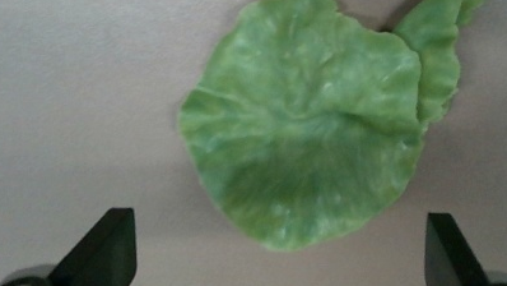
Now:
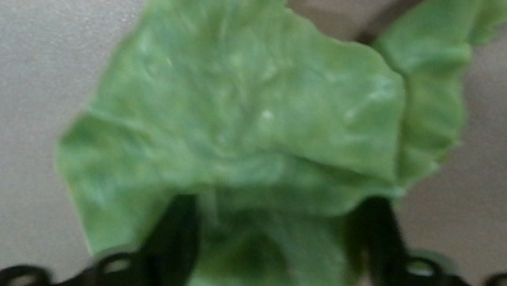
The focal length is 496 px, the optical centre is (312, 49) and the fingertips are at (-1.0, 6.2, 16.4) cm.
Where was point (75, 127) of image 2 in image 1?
[189, 98]
